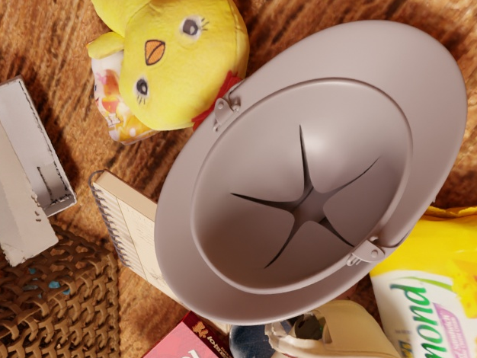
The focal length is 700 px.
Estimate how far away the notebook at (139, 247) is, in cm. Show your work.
Endpoints: (94, 172), (182, 304)
Real span ≈ 16.9 cm
Span in pixels = √((182 − 94)² + (304 − 172)²) = 159 px
Distance from the camera = focal length × real span ÷ span in pixels = 700 × 16.9 ÷ 159 = 74.4 cm
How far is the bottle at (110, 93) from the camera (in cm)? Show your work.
Endpoints: (98, 56), (134, 143)
Real span ≈ 9.5 cm
Span in pixels = √((134 − 98)² + (143 − 56)²) = 94 px
Distance from the camera = focal length × real span ÷ span in pixels = 700 × 9.5 ÷ 94 = 70.7 cm
